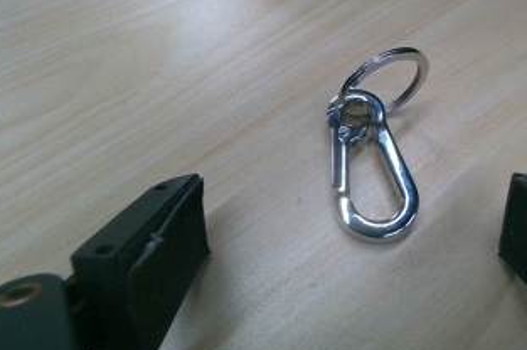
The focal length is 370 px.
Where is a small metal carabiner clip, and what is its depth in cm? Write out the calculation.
Position in the image: (349, 130)
Edges: (367, 239), (380, 54)
Size in pixels = √((380 − 367)² + (239 − 54)²) = 185 px
Physical size ≈ 5.6 cm
Distance from the camera = focal length × physical size / size in pixels = 370 × 5.6 / 185 = 11.2 cm
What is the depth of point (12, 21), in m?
0.144
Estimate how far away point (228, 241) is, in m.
0.103
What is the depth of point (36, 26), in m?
0.143
